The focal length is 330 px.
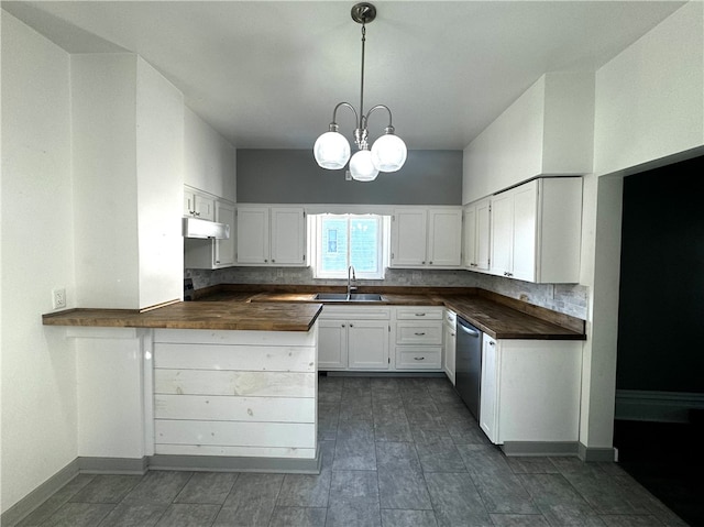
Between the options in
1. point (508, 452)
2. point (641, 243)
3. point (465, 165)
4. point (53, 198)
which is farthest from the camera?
point (465, 165)

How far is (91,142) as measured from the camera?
215 cm

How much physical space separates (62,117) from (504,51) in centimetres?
277

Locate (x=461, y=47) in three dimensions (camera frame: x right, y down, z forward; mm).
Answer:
(658, -1297, 2006)

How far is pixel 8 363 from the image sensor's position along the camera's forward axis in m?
1.76

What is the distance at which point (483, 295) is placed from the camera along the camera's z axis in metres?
4.11

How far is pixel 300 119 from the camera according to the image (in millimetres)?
3158

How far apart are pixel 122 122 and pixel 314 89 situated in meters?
1.33

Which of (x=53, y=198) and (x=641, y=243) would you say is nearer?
(x=53, y=198)

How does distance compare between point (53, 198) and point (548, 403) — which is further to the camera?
point (548, 403)

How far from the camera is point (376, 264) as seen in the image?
445 cm

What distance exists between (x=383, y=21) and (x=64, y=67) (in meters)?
2.00

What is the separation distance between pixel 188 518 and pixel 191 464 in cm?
43

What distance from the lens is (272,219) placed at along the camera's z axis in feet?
13.7

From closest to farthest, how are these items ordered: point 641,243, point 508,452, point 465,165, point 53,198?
point 53,198 < point 508,452 < point 641,243 < point 465,165

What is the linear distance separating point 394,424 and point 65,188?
2935 mm

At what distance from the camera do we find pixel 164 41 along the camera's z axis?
1999mm

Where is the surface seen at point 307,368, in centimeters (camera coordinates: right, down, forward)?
(-29, 67, 213)

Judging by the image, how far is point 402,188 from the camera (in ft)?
13.7

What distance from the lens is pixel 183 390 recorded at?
2178mm

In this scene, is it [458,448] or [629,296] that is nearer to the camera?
[458,448]

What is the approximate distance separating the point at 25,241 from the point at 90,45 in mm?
1247

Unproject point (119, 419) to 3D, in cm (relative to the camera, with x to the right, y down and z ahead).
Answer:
(-150, 101, 215)
